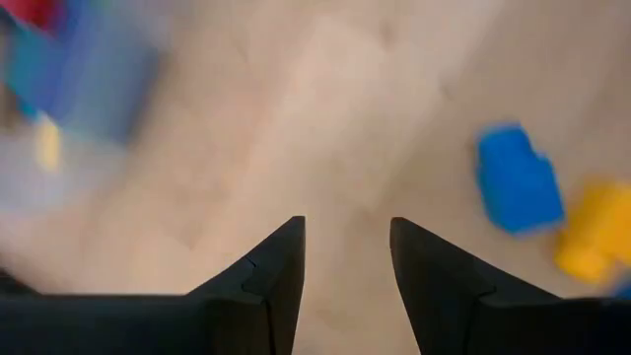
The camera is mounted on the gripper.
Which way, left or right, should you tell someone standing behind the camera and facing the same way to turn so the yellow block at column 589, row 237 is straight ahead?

right

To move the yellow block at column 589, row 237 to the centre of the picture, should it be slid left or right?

left

